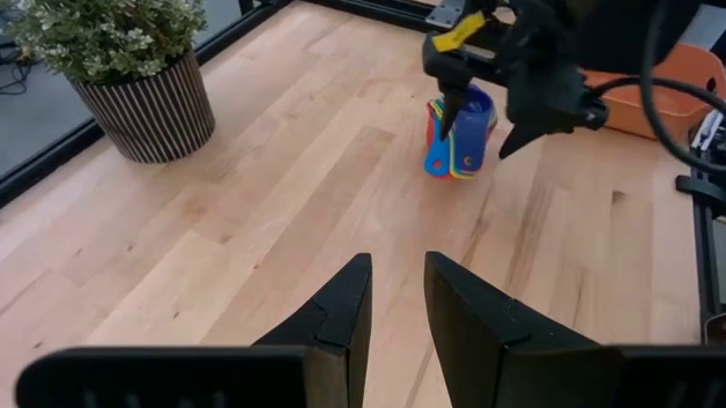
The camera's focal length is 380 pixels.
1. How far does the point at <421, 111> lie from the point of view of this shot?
0.553 meters
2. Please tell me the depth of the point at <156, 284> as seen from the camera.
0.371 meters
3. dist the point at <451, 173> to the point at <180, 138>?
0.331 meters
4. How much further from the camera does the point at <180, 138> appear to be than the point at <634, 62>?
0.231 meters
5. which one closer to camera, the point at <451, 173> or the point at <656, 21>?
the point at <656, 21>
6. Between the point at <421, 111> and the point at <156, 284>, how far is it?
0.407 meters
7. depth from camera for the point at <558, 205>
0.448 meters
